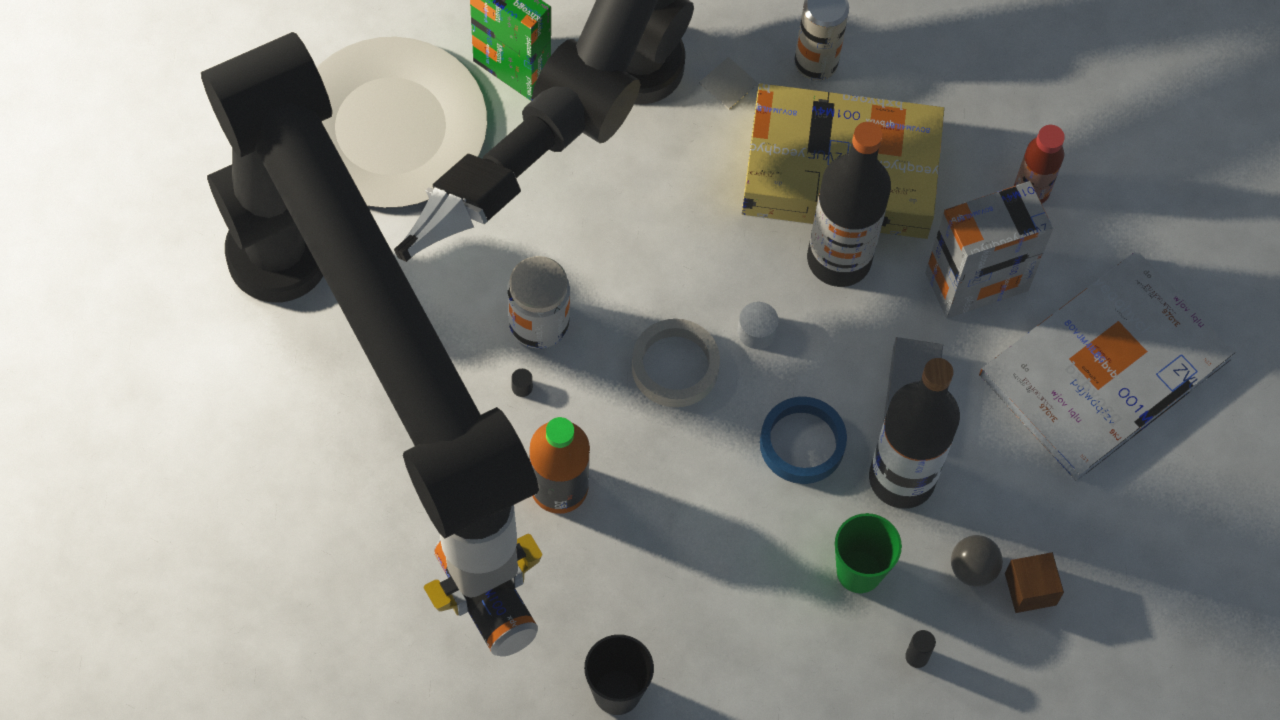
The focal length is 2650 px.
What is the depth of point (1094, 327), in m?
3.027
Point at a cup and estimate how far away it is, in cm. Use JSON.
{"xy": [618, 672], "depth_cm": 286.5}
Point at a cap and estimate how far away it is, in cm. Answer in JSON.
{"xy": [522, 382], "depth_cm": 297.1}
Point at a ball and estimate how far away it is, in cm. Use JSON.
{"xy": [976, 560], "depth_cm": 287.5}
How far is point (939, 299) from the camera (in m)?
3.051
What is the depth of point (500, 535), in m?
2.508
